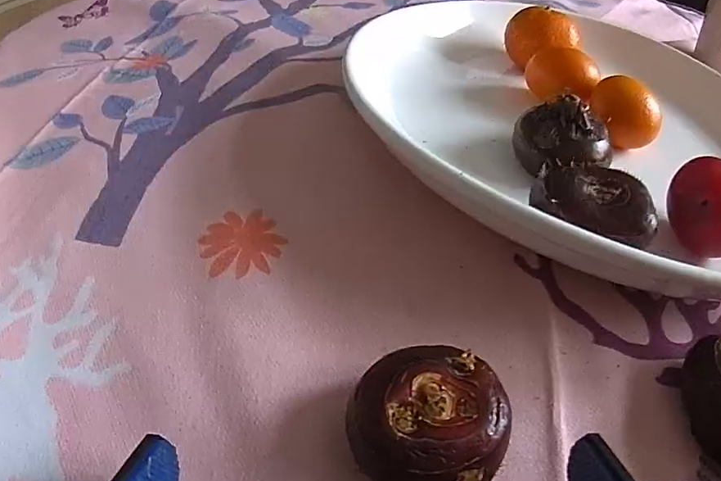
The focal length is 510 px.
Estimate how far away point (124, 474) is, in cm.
9.0
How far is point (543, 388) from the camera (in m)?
0.142
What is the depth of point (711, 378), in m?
0.123
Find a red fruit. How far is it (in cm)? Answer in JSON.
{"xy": [712, 199], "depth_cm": 14.7}
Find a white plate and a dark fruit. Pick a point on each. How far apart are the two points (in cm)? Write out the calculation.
White plate: at (434, 80), depth: about 24.4 cm
Dark fruit: at (430, 410), depth: about 11.6 cm
Offset across the image: about 14.3 cm
Depth offset = 24.4 - 11.6 = 12.8 cm
Total distance = sqrt(offset across the image^2 + depth offset^2) = sqrt(14.3^2 + 12.8^2) = 19.2 cm
